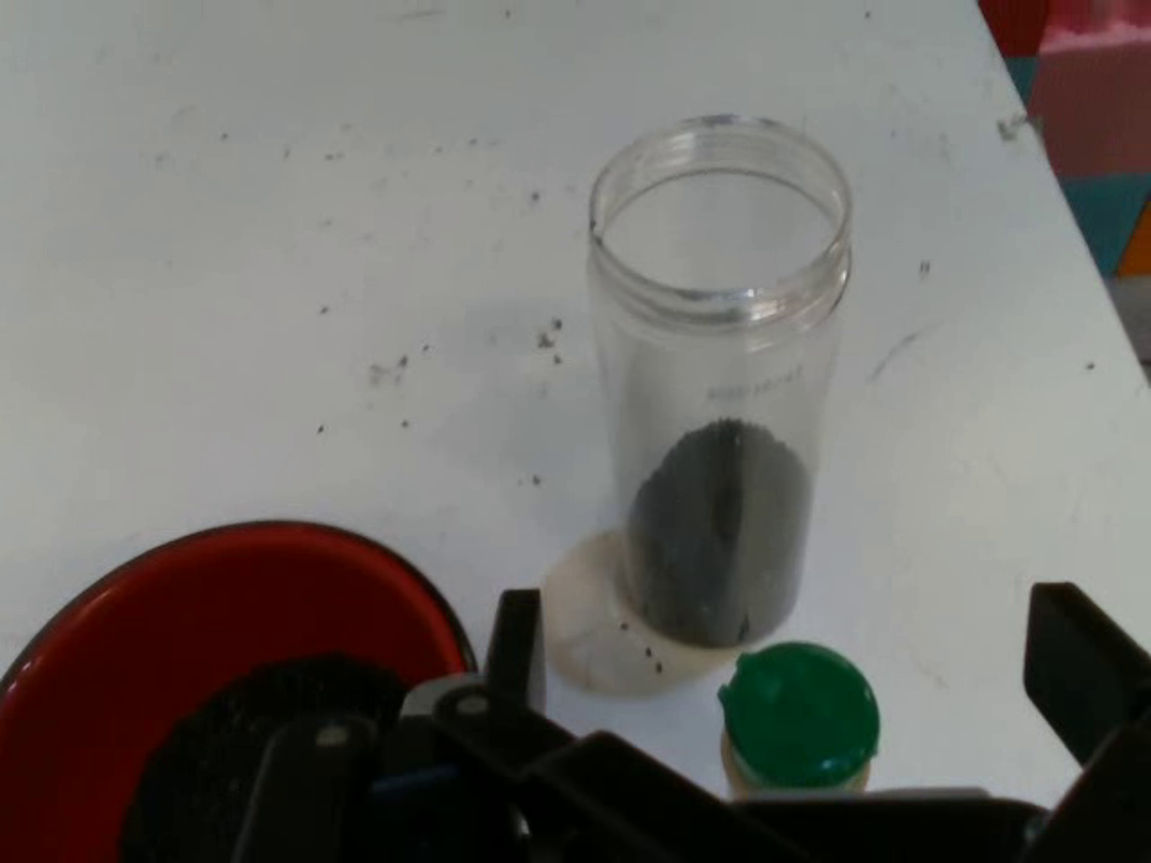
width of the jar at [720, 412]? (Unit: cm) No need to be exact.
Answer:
6 cm
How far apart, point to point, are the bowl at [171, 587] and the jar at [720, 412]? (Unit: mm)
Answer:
195 mm
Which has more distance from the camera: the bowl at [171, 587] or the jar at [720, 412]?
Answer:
The bowl
